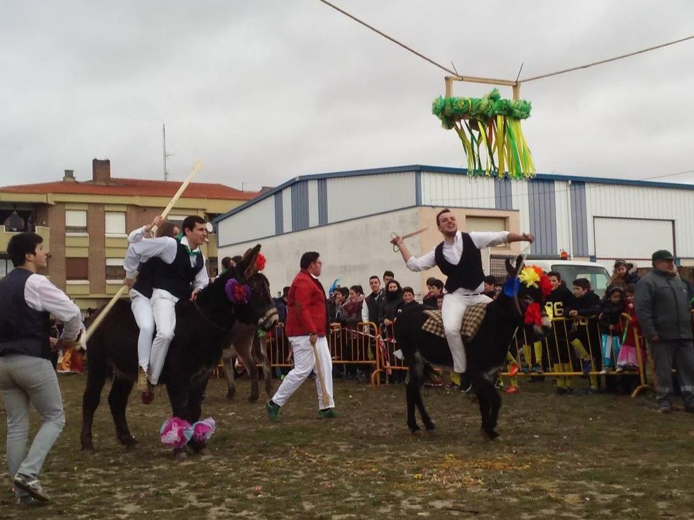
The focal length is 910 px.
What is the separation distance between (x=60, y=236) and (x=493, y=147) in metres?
59.2

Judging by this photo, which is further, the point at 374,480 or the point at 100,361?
the point at 100,361

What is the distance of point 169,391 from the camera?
29.7 feet

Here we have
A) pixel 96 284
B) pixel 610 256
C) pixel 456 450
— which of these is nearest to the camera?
pixel 456 450

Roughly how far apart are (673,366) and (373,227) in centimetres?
2251

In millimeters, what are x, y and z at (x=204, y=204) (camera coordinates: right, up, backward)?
(-10586, 4116, -67333)

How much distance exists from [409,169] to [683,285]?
22.6 metres

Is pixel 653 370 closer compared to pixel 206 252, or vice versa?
pixel 653 370

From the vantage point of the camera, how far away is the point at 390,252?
109 feet

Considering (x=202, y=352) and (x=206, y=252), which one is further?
(x=206, y=252)

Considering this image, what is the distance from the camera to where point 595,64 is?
9670 mm

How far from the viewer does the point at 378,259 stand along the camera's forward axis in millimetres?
34022

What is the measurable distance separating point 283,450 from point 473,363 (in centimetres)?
219

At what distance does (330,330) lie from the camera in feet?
61.9

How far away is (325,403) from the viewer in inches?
467

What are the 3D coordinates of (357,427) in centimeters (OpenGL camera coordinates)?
(12, -202, -1095)

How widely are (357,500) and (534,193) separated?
101ft

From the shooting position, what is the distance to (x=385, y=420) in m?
11.5

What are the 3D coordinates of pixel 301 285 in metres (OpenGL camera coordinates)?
(-0.59, -0.34, -11.96)

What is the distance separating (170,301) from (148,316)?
259 millimetres

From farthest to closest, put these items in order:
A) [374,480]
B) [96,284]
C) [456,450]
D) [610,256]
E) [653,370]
[96,284] → [610,256] → [653,370] → [456,450] → [374,480]

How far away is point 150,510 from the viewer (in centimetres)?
661

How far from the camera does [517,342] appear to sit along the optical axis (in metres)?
15.2
